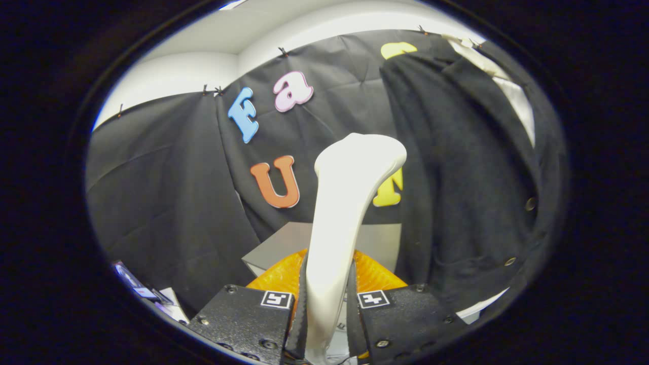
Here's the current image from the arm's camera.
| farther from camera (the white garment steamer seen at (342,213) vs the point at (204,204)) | the point at (204,204) |
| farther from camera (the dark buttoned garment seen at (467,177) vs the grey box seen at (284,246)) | the grey box |
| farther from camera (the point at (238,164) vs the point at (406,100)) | the point at (238,164) |
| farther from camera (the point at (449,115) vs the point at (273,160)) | the point at (273,160) |
